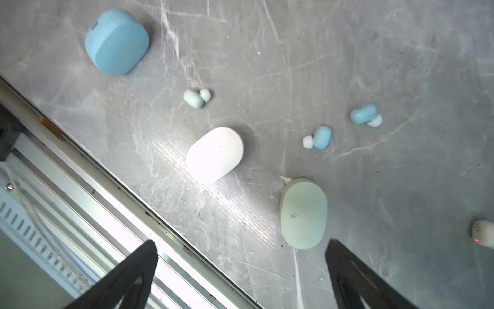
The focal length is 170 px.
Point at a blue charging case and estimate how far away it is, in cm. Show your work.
Location: (117, 37)
Edges: (94, 63), (137, 20)
Apparent size = √((137 − 94)² + (63 − 20)²) = 61 px
True size ≈ 5.6 cm
Depth = focal length × true size ÷ apparent size = 170 × 5.6 ÷ 61 = 15.6 cm
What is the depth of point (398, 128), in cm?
16.8
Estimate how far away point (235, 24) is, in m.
0.180
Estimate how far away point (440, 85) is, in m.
0.162
